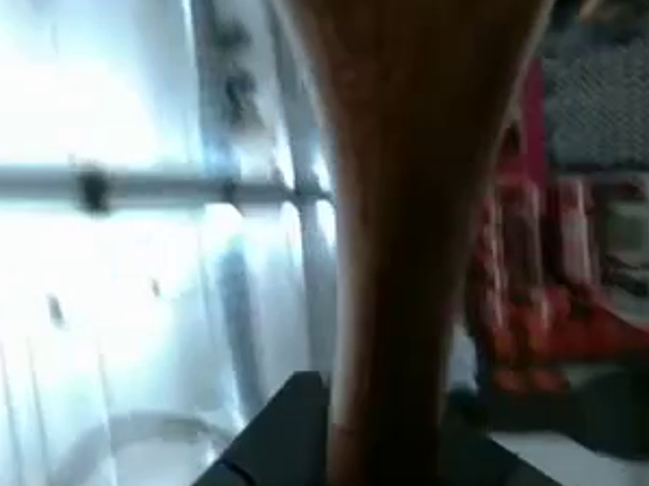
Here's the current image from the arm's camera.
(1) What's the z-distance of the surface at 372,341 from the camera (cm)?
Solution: 7 cm from the camera.
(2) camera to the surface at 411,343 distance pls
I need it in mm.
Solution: Its depth is about 72 mm.
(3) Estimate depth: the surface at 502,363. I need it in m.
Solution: 2.83 m, roughly.
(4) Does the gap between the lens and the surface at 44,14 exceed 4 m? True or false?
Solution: false
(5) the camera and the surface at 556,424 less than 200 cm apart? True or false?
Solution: true
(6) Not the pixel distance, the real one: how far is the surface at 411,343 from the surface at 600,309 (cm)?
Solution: Estimated: 253 cm.
